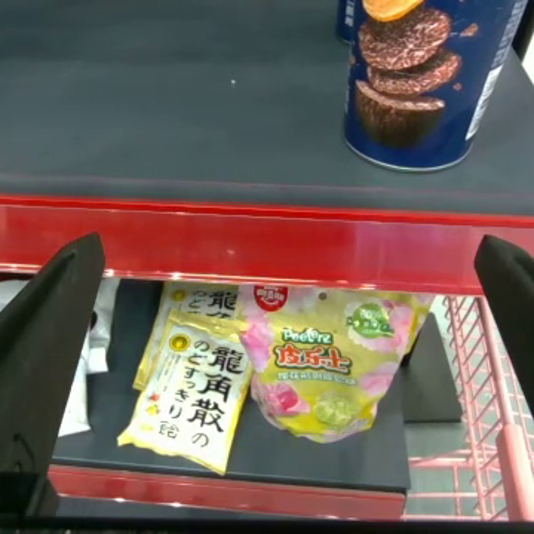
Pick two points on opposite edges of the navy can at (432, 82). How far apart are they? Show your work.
Physical size ≈ 6.1 cm
Opposite edges: (350, 74), (492, 88)
Size in pixels = sqrt((492 - 350)^2 + (88 - 74)^2) = 143 px
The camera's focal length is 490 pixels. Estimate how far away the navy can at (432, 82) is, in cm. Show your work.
Distance from the camera = focal length * physical size / size in pixels = 490 * 6.1 / 143 = 20.9 cm
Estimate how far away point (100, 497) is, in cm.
58.4
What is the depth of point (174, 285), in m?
0.713
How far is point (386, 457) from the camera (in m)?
0.569
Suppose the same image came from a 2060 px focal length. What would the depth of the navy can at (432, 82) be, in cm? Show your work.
Distance from the camera = focal length * physical size / size in pixels = 2060 * 6.1 / 143 = 87.9 cm
